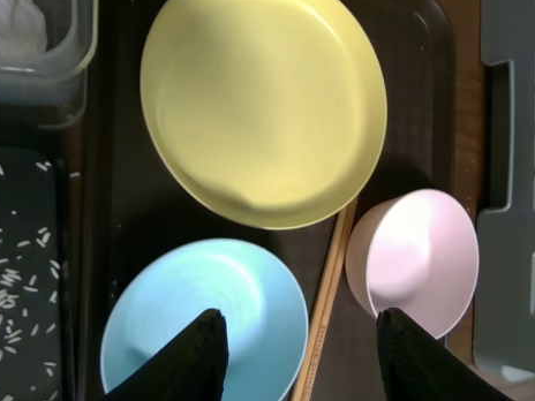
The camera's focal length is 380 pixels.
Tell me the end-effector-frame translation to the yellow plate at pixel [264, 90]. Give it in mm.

left: 26 mm, up: 20 mm, forward: 211 mm

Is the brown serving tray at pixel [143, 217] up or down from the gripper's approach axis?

down

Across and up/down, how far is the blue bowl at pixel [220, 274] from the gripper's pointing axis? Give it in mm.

left: 54 mm, down: 92 mm

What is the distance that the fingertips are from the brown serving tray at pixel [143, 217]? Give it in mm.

176 mm

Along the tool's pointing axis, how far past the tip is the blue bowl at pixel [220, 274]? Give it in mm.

138 mm

